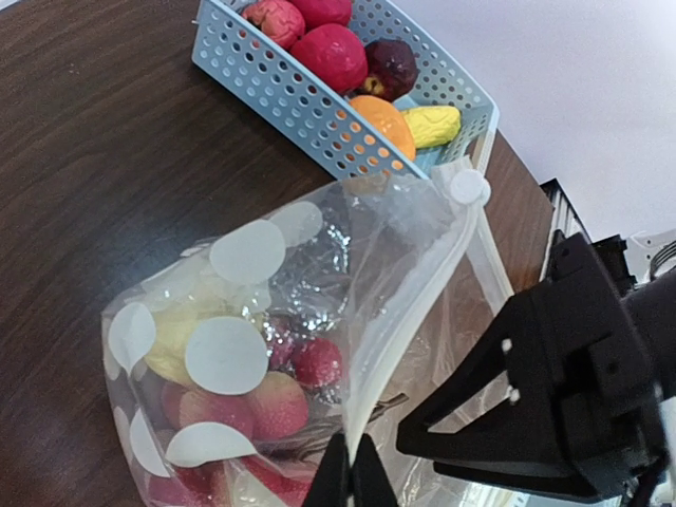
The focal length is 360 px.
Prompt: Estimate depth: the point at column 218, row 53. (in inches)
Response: 10.0 inches

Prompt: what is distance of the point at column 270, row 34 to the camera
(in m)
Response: 0.273 metres

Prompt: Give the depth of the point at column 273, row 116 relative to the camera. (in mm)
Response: 291 millimetres

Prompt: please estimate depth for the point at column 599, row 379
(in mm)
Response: 70 millimetres

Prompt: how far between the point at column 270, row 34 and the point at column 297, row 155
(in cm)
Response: 12.0 centimetres

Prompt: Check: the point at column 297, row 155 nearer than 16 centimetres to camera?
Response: no

